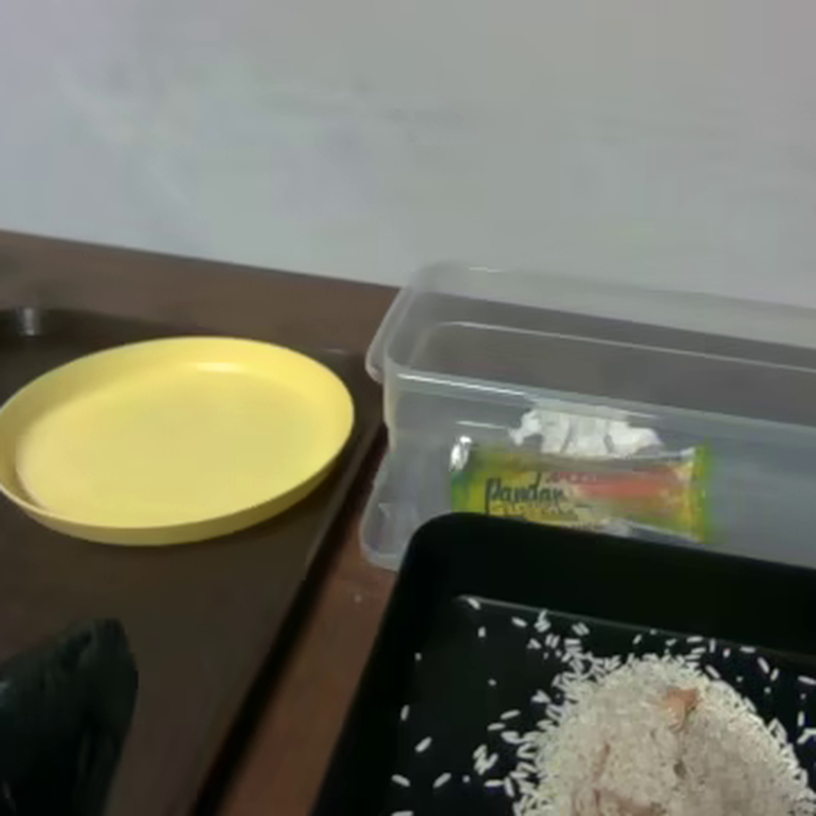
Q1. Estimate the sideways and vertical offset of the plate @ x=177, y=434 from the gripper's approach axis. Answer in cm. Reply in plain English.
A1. The in-plane displacement from the gripper axis to the plate @ x=177, y=434 amounts to 16.9 centimeters to the left and 11.2 centimeters down.

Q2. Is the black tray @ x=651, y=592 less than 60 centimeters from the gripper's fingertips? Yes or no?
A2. Yes

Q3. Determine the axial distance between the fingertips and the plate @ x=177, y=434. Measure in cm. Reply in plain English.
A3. 28.9 centimeters or so.

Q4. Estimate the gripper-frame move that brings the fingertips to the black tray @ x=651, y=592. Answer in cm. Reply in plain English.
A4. Go 7.0 centimeters to the right, 12.7 centimeters down and 17.5 centimeters forward.

